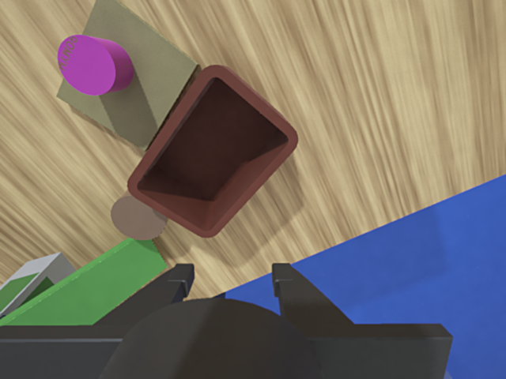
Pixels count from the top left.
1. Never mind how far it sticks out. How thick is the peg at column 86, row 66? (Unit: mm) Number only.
33
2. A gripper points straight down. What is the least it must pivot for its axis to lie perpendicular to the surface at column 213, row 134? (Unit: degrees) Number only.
0
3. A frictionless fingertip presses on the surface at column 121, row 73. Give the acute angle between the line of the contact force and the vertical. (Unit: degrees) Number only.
90
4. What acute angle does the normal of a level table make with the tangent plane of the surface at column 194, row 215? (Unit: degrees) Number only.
0
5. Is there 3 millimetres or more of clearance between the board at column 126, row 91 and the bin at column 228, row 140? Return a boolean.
True
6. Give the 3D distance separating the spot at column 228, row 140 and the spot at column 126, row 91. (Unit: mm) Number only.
82
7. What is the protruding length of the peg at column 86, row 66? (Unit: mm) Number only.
29
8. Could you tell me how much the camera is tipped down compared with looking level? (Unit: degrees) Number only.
64
